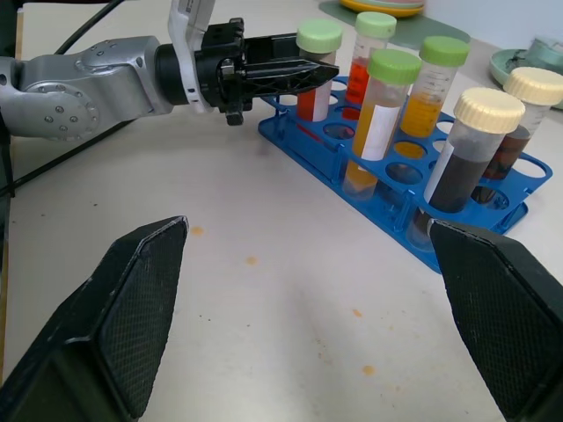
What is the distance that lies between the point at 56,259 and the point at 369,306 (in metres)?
0.209

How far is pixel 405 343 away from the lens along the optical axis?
0.672 ft

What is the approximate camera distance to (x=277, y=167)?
321 millimetres

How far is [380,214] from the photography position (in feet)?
0.904

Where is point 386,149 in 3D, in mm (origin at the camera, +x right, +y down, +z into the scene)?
(81, -45, 259)

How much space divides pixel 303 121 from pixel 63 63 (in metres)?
0.188

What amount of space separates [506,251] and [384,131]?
186 millimetres

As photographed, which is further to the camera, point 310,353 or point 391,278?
point 391,278

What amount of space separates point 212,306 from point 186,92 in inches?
6.13

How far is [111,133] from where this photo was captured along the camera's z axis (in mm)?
337

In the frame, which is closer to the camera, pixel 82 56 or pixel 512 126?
pixel 512 126

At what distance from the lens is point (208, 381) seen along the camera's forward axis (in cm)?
18.1

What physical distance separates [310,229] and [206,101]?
127mm

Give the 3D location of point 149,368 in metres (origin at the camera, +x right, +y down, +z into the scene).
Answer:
(-0.027, 0.033, 0.072)

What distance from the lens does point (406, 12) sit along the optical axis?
69.6 cm

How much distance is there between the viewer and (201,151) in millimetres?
329

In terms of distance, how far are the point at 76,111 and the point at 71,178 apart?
0.066 meters

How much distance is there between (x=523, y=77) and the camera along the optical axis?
0.215 meters

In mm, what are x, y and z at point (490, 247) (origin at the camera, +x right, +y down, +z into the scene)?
(47, 8, 75)

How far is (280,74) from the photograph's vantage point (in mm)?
250

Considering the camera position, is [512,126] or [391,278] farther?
[391,278]

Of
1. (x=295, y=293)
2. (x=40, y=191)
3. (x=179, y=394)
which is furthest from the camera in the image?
(x=40, y=191)

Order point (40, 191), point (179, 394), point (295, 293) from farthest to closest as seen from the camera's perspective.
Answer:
point (40, 191), point (295, 293), point (179, 394)
